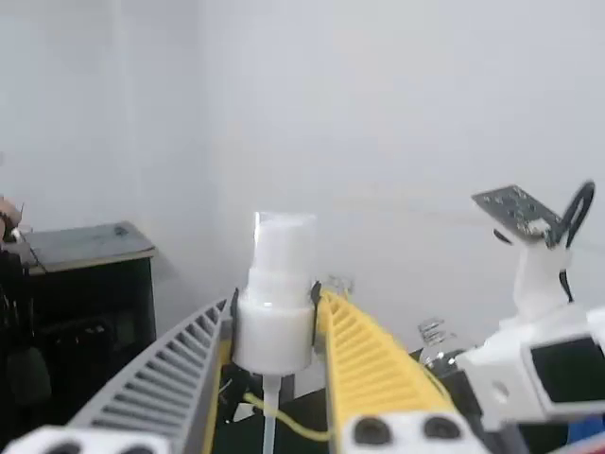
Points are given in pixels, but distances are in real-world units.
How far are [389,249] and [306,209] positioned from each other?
0.982 feet

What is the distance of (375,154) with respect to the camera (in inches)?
37.68

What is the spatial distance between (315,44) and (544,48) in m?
0.538

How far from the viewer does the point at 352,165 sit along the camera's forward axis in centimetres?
102.1

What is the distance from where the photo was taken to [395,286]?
971 millimetres

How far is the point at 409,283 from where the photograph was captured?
0.939 meters

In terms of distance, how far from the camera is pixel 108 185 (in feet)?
5.880

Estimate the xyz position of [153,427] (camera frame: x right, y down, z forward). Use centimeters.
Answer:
(-2.5, 3.7, 7.8)

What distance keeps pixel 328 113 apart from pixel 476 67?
1.262 ft

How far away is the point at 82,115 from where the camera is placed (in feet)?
5.430

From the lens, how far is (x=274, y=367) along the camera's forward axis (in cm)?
12.5

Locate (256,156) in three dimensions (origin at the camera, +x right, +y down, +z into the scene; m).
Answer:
(-0.109, -0.204, 1.330)

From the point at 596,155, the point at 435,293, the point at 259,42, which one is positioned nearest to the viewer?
the point at 596,155

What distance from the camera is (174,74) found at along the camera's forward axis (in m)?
1.558

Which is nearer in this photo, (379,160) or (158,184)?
(379,160)

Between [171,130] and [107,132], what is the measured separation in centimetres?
28.8

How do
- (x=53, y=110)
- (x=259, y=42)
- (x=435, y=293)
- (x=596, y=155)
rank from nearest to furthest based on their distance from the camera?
(x=596, y=155) < (x=435, y=293) < (x=259, y=42) < (x=53, y=110)

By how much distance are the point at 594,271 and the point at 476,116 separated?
31.2cm

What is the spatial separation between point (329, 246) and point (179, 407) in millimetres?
1059

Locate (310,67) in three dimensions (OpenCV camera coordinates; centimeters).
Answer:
(4.6, -38.6, 107.5)

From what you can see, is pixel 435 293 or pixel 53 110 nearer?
pixel 435 293

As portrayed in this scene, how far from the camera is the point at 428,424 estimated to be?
76mm

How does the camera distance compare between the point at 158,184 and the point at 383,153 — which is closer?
the point at 383,153
